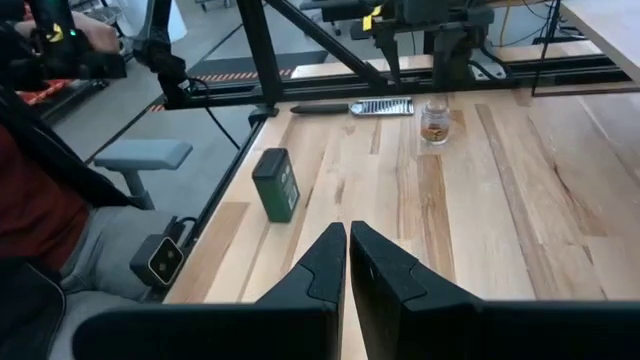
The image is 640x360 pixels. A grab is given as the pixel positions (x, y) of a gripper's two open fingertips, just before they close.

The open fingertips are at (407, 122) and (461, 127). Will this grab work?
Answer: Yes

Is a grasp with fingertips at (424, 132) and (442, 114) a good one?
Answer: Yes

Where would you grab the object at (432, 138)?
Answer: [[412, 120], [456, 127]]

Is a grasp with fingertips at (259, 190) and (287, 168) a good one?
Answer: No

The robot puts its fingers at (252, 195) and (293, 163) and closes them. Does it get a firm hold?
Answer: Yes

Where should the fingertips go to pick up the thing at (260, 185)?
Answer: [[248, 179], [304, 181]]

